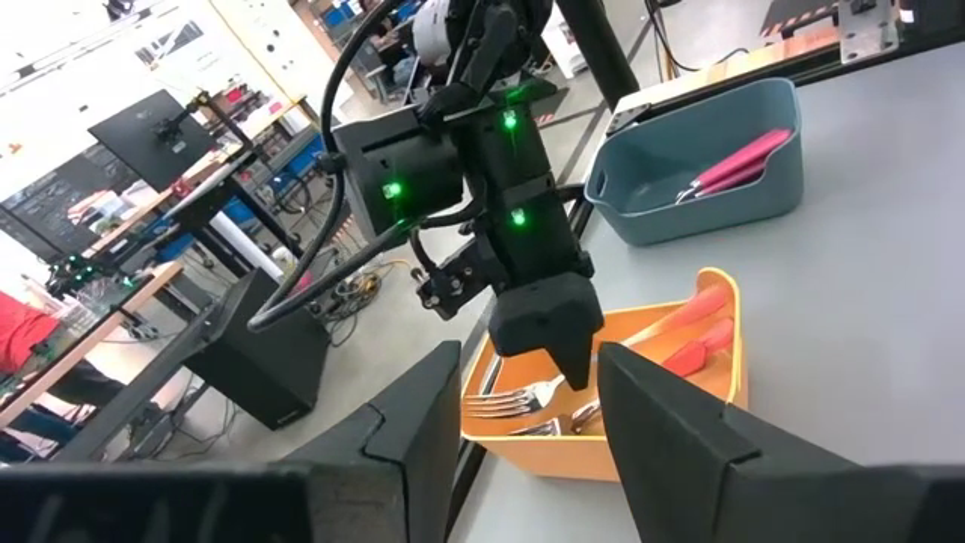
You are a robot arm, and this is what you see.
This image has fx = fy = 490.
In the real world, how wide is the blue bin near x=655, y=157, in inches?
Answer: 8.0 inches.
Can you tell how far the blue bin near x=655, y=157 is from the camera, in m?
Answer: 0.585 metres.
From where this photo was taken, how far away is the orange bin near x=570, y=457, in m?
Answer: 0.330 metres.
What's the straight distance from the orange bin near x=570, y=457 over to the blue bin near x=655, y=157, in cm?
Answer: 39.6 centimetres.
